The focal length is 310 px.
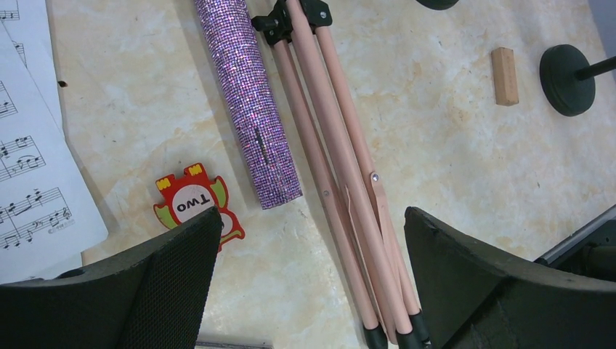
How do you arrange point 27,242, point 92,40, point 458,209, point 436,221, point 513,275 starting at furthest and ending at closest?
point 458,209
point 92,40
point 27,242
point 436,221
point 513,275

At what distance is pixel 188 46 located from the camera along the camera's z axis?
0.887ft

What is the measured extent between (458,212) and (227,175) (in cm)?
26.3

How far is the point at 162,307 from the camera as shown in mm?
90

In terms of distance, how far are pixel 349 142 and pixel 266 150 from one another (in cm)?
6.9

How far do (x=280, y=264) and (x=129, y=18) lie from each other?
0.792 ft

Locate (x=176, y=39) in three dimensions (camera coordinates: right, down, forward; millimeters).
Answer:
(-117, -116, 267)

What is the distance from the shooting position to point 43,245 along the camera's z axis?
212mm

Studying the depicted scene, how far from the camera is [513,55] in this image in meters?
0.418

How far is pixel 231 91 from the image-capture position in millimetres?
249

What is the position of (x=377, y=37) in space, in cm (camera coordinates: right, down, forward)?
(7.2, -15.4, 35.2)

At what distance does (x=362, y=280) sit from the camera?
0.287 meters

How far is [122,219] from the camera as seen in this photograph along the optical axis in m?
0.235

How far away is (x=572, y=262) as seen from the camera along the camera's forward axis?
0.416 metres

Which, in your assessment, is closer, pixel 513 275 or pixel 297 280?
pixel 513 275

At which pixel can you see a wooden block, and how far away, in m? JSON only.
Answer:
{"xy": [505, 76], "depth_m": 0.407}

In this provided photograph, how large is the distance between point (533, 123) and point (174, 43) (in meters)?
0.466

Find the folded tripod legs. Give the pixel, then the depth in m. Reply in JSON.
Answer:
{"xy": [341, 167], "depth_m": 0.260}

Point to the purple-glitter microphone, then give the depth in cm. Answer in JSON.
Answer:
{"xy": [255, 109], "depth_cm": 24.7}

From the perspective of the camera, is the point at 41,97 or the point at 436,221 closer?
the point at 436,221
